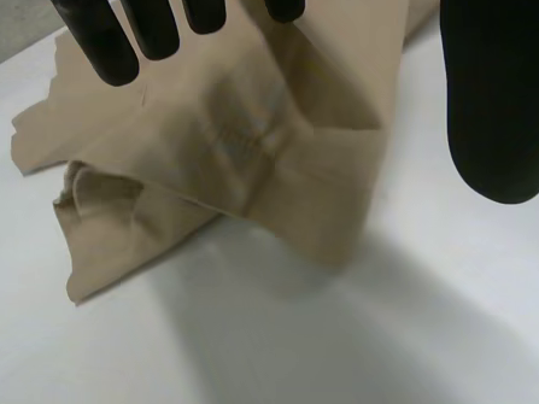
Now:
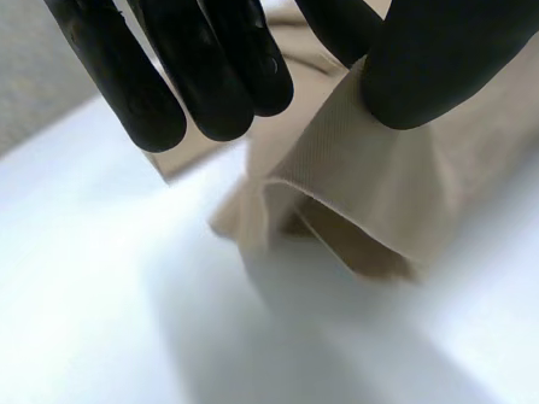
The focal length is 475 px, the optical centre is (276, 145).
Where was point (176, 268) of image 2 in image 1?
[11, 227]
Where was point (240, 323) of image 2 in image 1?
[46, 275]
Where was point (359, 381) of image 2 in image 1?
[124, 322]
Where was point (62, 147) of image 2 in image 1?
out of view
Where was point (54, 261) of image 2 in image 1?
out of view
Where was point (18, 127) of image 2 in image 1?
out of view
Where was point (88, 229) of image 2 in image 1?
out of view
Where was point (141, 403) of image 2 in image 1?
out of view
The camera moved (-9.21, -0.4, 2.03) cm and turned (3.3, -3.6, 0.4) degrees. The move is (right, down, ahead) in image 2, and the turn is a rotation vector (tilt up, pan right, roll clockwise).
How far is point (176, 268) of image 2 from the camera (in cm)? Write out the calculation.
In image 1: (11, 227)
Lens distortion: small
With the camera's turn undone = (11, 227) rotated by (-3.3, 3.6, -0.4) degrees = (47, 254)
Disparity in x = 47 − 176 = -129 px
Pixels from centre = 47 − 276 = -229 px
Depth = (focal length × move right − pixels from centre × move ahead) / disparity = (475 × (-9.21) − (-229) × 2.03) / (-129) = (-4374.75 − (-464.87)) / (-129) = -3909.88 / (-129) = 30.3 cm
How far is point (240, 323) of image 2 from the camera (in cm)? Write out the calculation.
In image 1: (46, 275)
Lens distortion: small
With the camera's turn undone = (46, 275) rotated by (-3.3, 3.6, -0.4) degrees = (79, 302)
Disparity in x = 79 − 240 = -161 px
Pixels from centre = 79 − 276 = -197 px
Depth = (focal length × move right − pixels from centre × move ahead) / disparity = (475 × (-9.21) − (-197) × 2.03) / (-161) = (-4374.75 − (-399.91)) / (-161) = -3974.84 / (-161) = 24.7 cm
